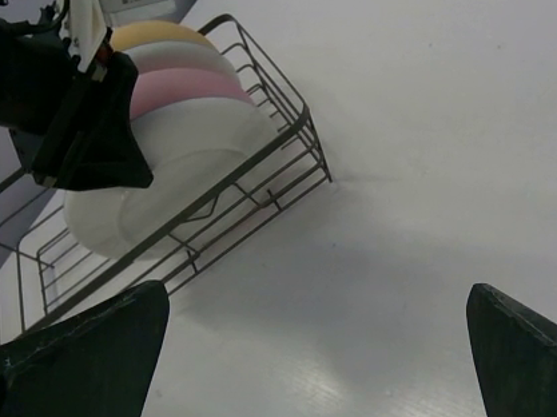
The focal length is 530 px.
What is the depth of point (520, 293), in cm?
41.3
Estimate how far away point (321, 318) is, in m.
0.472
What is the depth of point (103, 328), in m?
0.111
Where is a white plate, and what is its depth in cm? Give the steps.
Location: (194, 141)
Endpoints: (72, 232), (238, 102)
Size in pixels = sqrt((238 - 72)^2 + (232 - 102)^2) = 211 px
Physical size: about 17.6 cm
Depth = focal length * physical size / size in pixels = 530 * 17.6 / 211 = 44.2 cm
